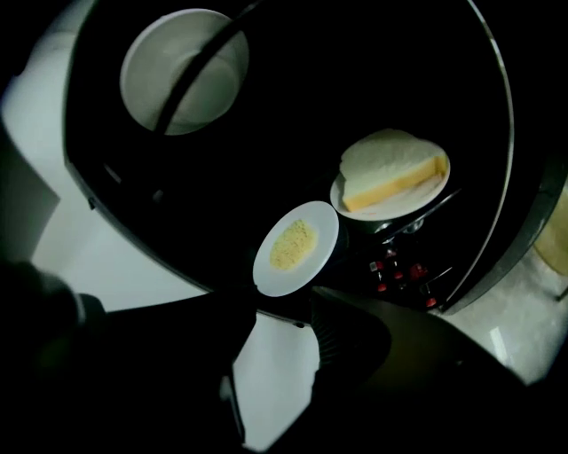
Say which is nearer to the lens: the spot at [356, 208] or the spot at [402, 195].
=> The spot at [402, 195]
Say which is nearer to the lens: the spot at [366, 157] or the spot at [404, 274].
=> The spot at [366, 157]
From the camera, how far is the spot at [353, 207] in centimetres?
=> 12 centimetres
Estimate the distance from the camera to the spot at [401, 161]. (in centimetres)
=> 9 centimetres
